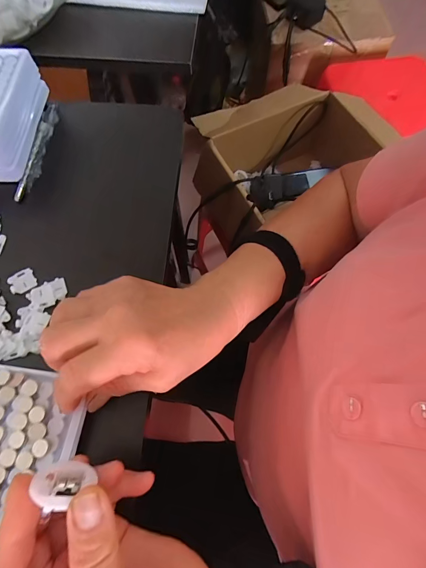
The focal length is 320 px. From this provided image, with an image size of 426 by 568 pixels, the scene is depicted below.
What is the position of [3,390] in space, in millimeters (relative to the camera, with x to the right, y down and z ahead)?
(-154, 79, 240)

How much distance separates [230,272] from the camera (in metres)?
0.264

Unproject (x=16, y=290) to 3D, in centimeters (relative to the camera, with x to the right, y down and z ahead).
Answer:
(-17.3, 0.6, 28.7)

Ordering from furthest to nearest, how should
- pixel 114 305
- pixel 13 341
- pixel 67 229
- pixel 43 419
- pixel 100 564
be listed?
pixel 67 229, pixel 13 341, pixel 43 419, pixel 114 305, pixel 100 564

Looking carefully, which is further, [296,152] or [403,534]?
[296,152]

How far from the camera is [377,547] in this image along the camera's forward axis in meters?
0.159

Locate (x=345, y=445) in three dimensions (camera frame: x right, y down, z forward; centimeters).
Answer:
(8.0, 9.6, 18.6)

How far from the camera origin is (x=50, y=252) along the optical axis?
51.0 centimetres

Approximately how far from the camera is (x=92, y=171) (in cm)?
45.4

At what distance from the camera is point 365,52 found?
90.0 centimetres

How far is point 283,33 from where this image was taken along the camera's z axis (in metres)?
0.832

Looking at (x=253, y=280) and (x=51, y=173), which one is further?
(x=51, y=173)

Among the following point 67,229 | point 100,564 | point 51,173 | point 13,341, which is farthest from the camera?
point 67,229

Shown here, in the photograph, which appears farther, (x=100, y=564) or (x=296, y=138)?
(x=296, y=138)

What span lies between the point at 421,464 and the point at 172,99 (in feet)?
4.487

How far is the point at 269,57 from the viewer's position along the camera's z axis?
2.983 feet

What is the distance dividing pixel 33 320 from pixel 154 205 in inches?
11.15

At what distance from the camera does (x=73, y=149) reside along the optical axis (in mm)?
427

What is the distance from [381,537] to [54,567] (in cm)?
17.5

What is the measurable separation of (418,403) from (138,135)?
40.9 cm

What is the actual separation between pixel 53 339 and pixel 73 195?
334 millimetres

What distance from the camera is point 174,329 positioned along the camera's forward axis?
0.212m

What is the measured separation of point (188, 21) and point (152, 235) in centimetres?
31.2
